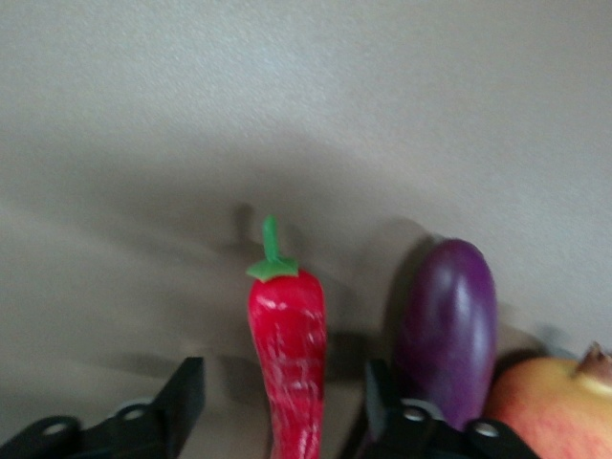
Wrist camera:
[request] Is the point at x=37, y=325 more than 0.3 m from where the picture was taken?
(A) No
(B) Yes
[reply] A
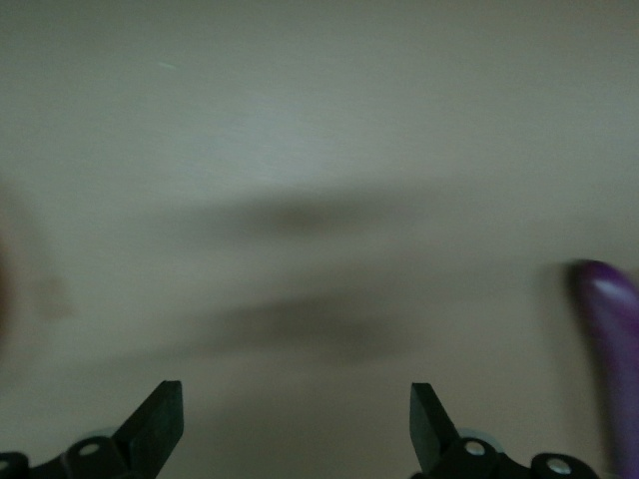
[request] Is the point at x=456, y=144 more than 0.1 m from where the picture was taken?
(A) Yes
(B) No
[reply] A
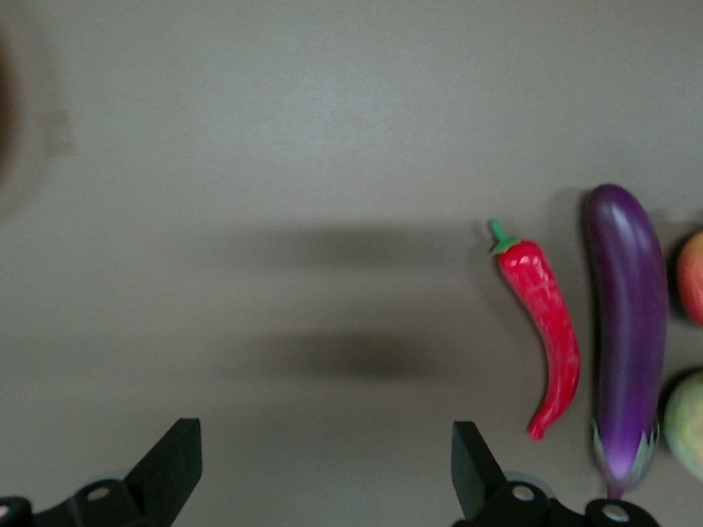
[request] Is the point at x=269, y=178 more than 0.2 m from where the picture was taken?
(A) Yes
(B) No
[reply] A
